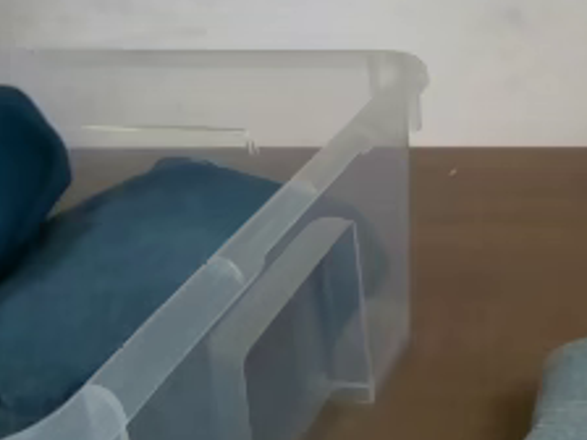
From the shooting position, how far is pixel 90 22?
0.690 m

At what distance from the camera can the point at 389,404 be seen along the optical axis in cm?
38.8

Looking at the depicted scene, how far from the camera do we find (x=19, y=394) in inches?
13.11

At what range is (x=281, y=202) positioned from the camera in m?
0.277

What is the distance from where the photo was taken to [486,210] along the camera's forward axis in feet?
1.771

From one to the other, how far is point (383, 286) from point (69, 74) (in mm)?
201

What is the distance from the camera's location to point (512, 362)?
398 millimetres

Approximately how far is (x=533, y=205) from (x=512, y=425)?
8.22 inches

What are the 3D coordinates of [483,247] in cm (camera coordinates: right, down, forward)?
(11.5, 1.6, 50.0)

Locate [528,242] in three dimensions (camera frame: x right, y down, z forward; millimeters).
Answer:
(141, 13, 494)

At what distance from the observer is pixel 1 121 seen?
439mm

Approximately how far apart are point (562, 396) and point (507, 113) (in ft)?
1.173

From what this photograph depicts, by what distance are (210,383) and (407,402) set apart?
0.164 meters

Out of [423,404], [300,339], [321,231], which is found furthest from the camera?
[423,404]

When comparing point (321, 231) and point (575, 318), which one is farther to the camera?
point (575, 318)

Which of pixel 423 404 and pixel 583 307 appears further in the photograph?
pixel 583 307

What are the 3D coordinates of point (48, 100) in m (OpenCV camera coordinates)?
(-0.124, -0.062, 0.475)

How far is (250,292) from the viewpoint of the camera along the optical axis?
0.833 feet

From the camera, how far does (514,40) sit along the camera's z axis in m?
0.582

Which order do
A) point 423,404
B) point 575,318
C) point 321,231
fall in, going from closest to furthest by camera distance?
point 321,231 → point 423,404 → point 575,318

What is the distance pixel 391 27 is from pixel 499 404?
1.062ft

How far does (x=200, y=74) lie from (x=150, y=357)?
251mm

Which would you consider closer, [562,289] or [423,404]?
[423,404]
